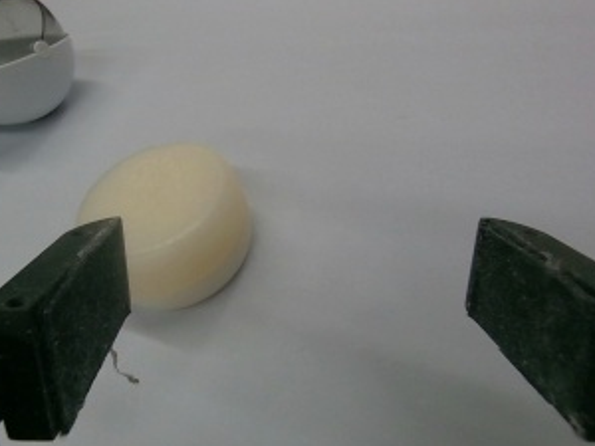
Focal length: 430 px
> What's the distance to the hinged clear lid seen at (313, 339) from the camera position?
I can't find the hinged clear lid in this picture.
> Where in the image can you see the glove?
This photo doesn't show any glove.
